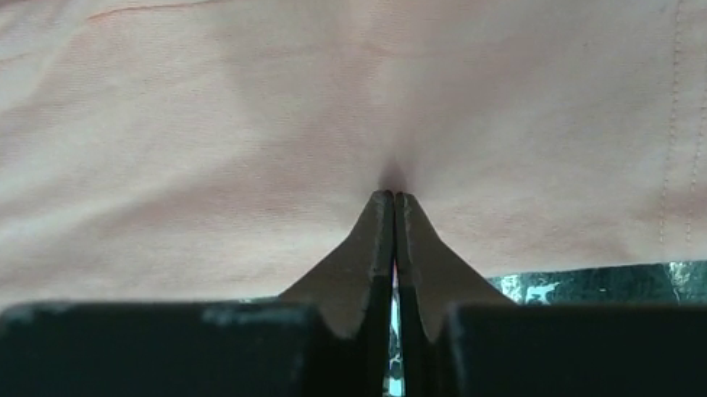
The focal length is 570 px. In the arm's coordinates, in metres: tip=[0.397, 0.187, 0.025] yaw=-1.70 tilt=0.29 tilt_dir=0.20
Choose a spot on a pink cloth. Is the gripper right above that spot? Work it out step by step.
Pink cloth: pixel (228, 2)
Where the gripper would land: (396, 184)
Gap right in the image: about -0.039 m
Gap up in the image: about 0.051 m
Image right, in the arm's axes = (cos(yaw), sin(yaw)) = (cos(-1.70), sin(-1.70)) = (-0.129, -0.992)
Image up, in the arm's axes = (-sin(yaw), cos(yaw)) = (0.992, -0.129)
Move = gap right * image right + gap up * image up = -0.039 * (-0.129, -0.992) + 0.051 * (0.992, -0.129) = (0.056, 0.032) m
New position = tip + move = (0.397, 0.187) + (0.056, 0.032) = (0.453, 0.219) m
Distance to move = sqrt(0.056^2 + 0.032^2) = 0.064 m
Lined up (within 0.02 m)? 0.064 >= 0.02, so no
